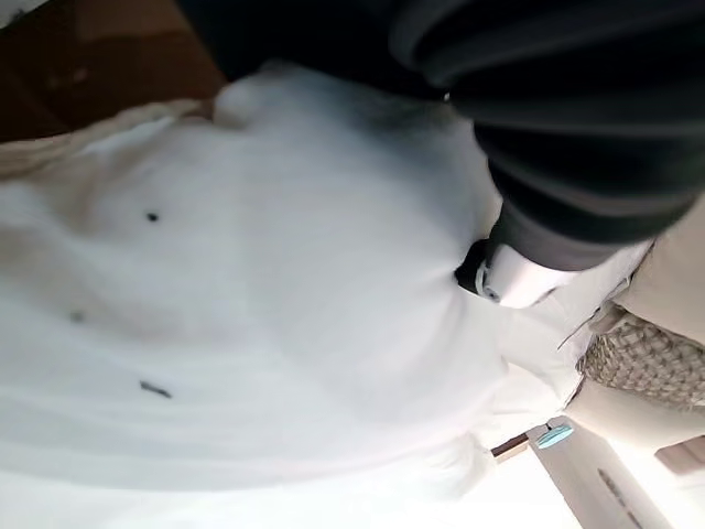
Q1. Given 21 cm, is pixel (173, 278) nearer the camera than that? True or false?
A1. true

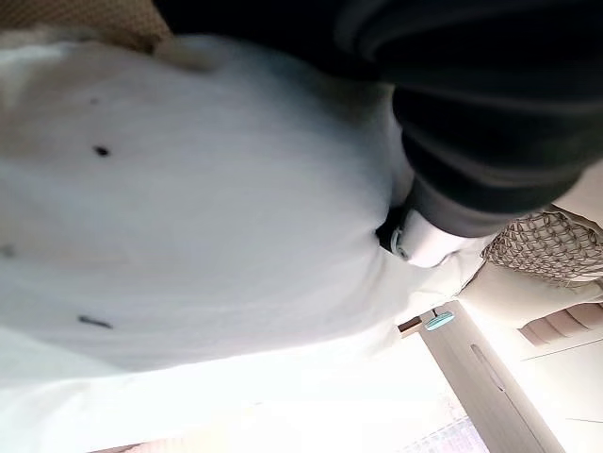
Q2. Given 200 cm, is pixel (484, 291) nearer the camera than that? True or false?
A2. true

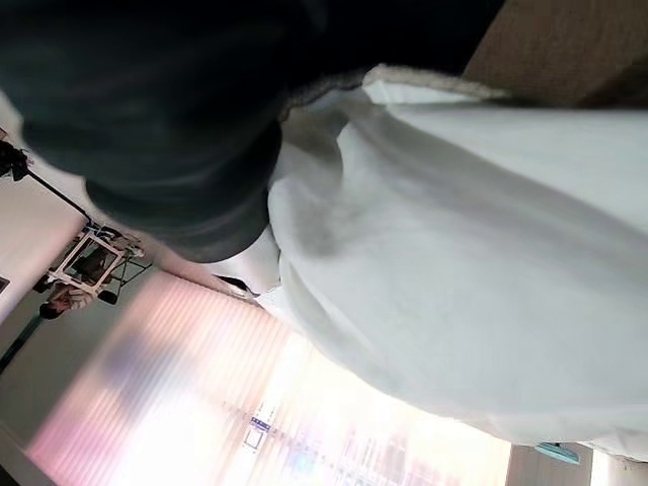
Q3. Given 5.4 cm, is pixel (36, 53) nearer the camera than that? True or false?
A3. false

